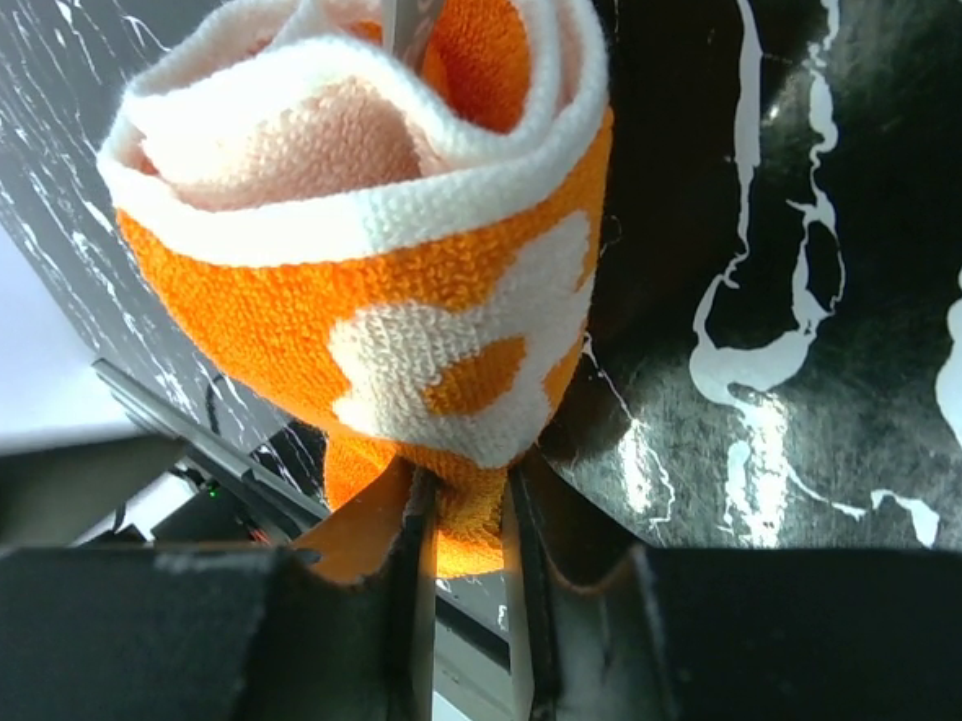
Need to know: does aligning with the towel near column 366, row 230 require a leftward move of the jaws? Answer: Yes.
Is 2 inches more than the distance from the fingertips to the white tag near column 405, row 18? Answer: No.
